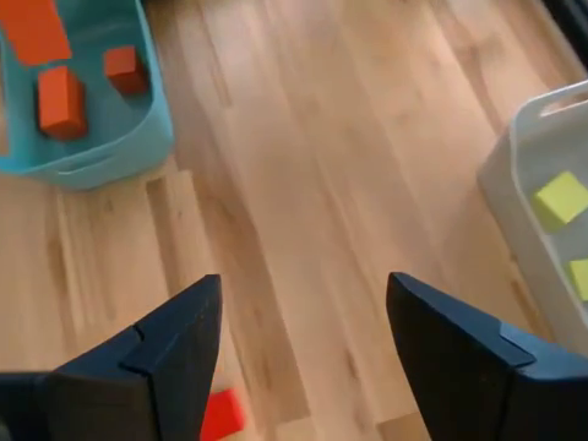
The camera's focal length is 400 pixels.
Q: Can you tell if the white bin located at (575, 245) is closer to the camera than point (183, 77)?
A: Yes.
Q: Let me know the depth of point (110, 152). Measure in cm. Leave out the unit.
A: 29.5
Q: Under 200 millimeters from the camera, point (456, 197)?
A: No.
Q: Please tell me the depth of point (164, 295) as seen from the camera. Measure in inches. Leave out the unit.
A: 13.1
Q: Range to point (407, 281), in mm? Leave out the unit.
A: 101
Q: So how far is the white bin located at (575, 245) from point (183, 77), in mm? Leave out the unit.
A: 375
